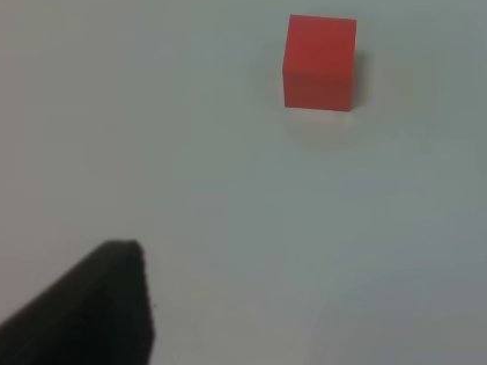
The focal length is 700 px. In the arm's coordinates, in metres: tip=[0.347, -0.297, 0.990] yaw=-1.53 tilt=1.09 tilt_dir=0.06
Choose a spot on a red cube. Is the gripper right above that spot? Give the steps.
Red cube: at (319, 60)
Going straight down, the gripper lands: below the image
Offset right in the image ≈ -0.010 m
Offset up in the image ≈ 0.211 m
Image right, in the arm's axes = (cos(yaw), sin(yaw)) = (cos(-1.53), sin(-1.53)) = (0.041, -0.999)
Image up, in the arm's axes = (-sin(yaw), cos(yaw)) = (0.999, 0.041)
Move = offset right · image right + offset up · image up = -0.010 · (0.041, -0.999) + 0.211 · (0.999, 0.041) = (0.210, 0.019) m
New position = tip + move = (0.347, -0.297) + (0.210, 0.019) = (0.557, -0.278) m
Length of the move = √(0.210² + 0.019²) = 0.211 m
Lined up (within 0.02 m)? 0.211 ≥ 0.02, so no
